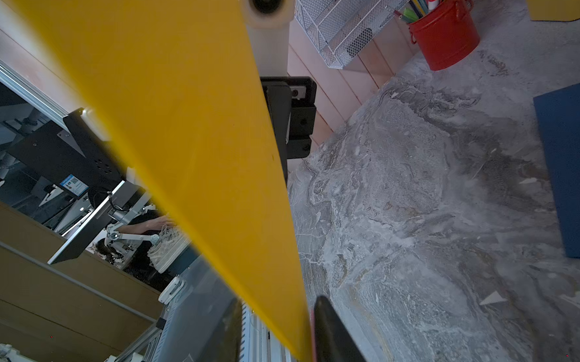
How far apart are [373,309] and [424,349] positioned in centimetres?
6.2

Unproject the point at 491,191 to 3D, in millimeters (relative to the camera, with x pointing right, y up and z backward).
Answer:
(227, -11, -259)

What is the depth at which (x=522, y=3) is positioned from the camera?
0.399 metres

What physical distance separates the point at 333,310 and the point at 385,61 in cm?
72.6

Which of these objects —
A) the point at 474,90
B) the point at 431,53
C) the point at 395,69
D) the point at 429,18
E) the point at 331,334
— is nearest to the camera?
the point at 331,334

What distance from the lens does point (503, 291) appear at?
205 millimetres

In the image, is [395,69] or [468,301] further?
[395,69]

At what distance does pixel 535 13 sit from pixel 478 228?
0.316 meters

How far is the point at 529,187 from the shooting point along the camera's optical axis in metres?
0.239

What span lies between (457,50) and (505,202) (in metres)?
0.351

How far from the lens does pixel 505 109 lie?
0.306 m

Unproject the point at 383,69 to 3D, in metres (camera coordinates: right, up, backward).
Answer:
(0.272, 0.307, -0.665)

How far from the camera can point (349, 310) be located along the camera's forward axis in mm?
290

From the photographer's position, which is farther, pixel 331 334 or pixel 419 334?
pixel 419 334

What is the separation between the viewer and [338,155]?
0.543 m

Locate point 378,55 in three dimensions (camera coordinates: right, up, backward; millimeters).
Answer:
(250, 333, -645)

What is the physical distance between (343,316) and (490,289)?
157mm

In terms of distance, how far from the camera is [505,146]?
27.6cm

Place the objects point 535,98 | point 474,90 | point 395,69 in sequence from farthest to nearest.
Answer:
point 395,69 > point 474,90 > point 535,98

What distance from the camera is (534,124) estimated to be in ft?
0.888

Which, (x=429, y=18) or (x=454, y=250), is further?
(x=429, y=18)

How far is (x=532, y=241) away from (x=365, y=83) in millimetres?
571

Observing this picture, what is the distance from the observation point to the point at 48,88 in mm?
631
